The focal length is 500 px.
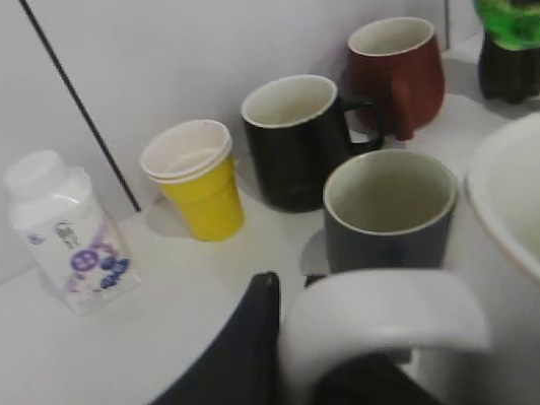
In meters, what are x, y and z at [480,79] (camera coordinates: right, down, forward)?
(0.206, -0.120, 0.481)

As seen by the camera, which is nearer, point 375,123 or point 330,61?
point 375,123

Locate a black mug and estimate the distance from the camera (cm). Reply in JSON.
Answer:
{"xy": [294, 140], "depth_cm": 38.4}

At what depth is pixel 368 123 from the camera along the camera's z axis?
47.1 centimetres

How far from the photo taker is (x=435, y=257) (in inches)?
11.22

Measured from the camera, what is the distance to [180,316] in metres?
0.374

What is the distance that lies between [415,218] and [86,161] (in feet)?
0.926

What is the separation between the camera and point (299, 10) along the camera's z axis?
0.468m

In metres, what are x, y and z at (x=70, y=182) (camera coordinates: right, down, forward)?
(-0.141, -0.015, 0.358)

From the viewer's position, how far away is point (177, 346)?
355 mm

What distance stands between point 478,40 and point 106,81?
0.428m

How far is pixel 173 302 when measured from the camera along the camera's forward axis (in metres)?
0.386

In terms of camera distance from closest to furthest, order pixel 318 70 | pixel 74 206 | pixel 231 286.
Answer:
pixel 74 206, pixel 231 286, pixel 318 70

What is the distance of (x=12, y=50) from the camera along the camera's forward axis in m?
0.370

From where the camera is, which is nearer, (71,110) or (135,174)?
(71,110)

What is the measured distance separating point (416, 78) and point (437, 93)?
38mm

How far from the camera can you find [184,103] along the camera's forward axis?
45.8 centimetres

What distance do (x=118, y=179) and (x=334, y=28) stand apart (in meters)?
0.258
